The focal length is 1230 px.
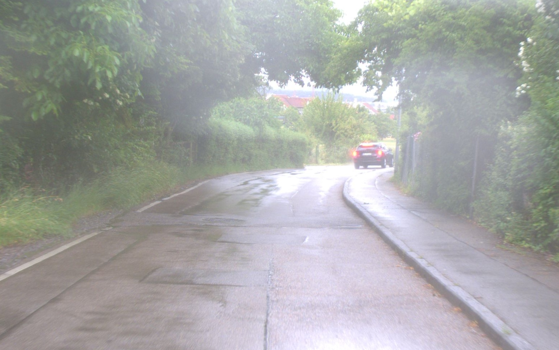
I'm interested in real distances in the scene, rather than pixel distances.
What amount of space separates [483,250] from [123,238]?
5.62 m

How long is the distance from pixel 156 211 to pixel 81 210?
587 cm

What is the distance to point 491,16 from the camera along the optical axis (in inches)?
842

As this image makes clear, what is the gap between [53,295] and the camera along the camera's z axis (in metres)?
12.1

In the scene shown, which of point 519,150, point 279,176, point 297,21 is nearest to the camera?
point 519,150

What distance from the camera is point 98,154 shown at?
24.2 metres

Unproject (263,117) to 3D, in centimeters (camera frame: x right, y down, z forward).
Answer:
(-68, -245, 5274)

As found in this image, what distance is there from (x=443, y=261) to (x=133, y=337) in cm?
657

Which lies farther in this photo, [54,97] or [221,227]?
[221,227]

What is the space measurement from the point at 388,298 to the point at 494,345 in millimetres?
3029

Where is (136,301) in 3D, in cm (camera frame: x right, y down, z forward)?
(-137, 120, 1182)

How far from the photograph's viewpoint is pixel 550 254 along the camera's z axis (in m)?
16.0

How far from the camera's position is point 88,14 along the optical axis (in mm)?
18587

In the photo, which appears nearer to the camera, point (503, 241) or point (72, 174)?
point (503, 241)

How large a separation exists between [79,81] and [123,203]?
16.2ft

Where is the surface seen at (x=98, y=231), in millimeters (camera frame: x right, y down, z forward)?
(-2951, 918, 20210)

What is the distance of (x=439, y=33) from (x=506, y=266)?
8752mm

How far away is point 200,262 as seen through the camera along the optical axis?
1581 cm

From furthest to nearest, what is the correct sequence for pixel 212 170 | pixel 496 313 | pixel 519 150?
pixel 212 170 → pixel 519 150 → pixel 496 313

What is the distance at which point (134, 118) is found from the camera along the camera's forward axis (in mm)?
25780

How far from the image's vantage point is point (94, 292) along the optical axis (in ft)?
40.5

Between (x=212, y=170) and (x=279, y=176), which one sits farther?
(x=279, y=176)

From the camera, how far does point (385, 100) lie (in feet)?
85.9
